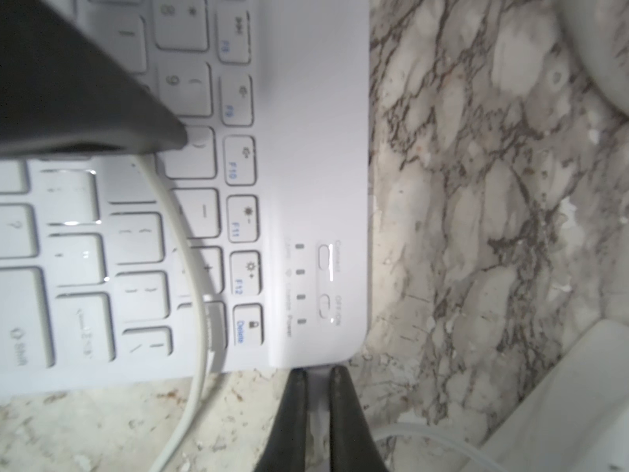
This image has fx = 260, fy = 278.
**Question:** Find the real distance, not the image one, between pixel (x=220, y=419) and pixel (x=440, y=293). Use millimetres. Digits only.
**Answer:** 93

**Question:** depth of pixel (x=440, y=293)
Use millimetres. Digits only.
**Answer:** 103

**Question:** what depth is pixel (x=121, y=19) at
Use millimetres. Digits only.
**Answer:** 70

